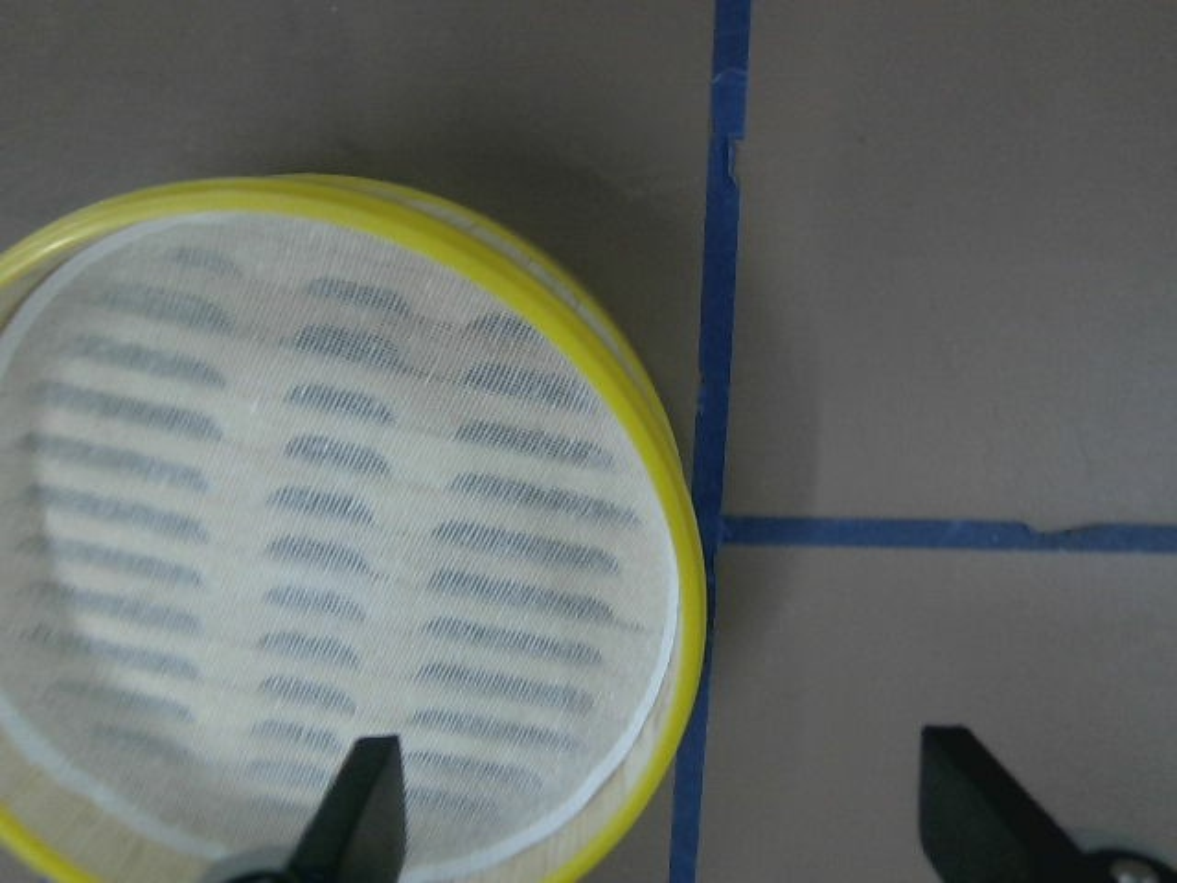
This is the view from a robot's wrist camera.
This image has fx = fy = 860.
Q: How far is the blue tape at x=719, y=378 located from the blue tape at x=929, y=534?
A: approx. 86 millimetres
